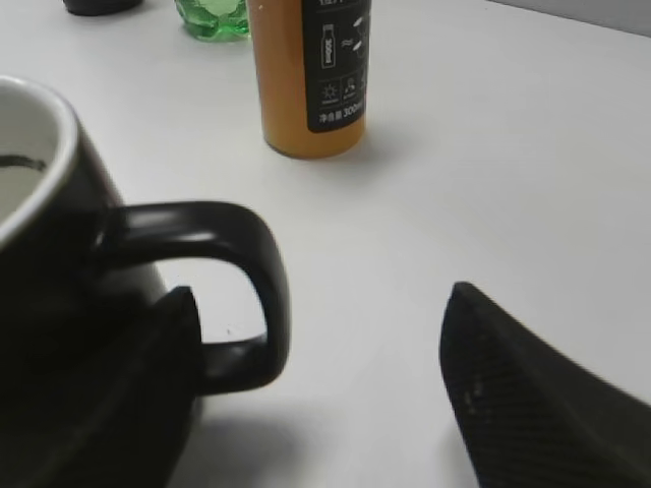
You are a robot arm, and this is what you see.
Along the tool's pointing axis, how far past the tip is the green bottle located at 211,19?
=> approximately 11.2 in
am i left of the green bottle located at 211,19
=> no
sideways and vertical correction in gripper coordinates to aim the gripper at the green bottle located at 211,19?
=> left: 2.9 in, up: 2.3 in
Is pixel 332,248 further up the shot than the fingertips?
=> yes
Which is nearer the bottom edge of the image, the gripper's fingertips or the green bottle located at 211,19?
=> the gripper's fingertips
